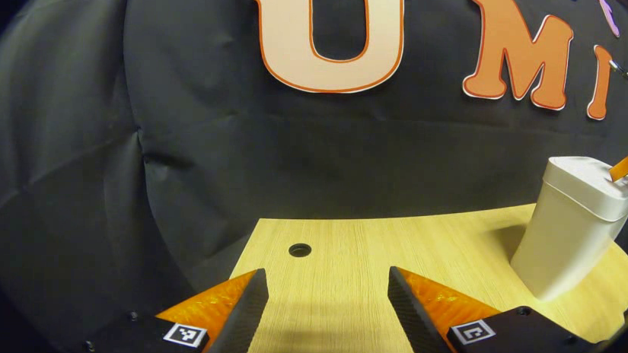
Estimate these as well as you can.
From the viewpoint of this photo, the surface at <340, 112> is 0.477 m away.
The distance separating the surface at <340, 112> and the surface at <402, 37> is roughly 0.216 m.
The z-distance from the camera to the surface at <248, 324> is 0.103 m.
